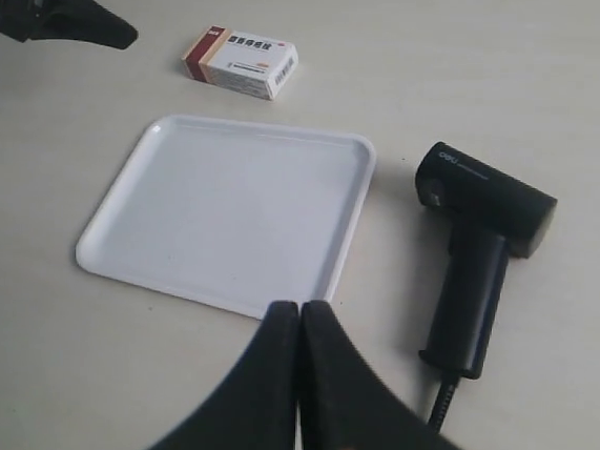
1. From where this photo was taken, how far away is the scanner near (482, 248)?
About 0.366 m.
2. Quick one: depth of the tray near (226, 210)?
About 0.491 m.
3. If I'm looking through this camera, how far away is point (591, 285)?
About 0.376 m.
4. From the camera, how far is point (41, 120)?
About 0.630 m.
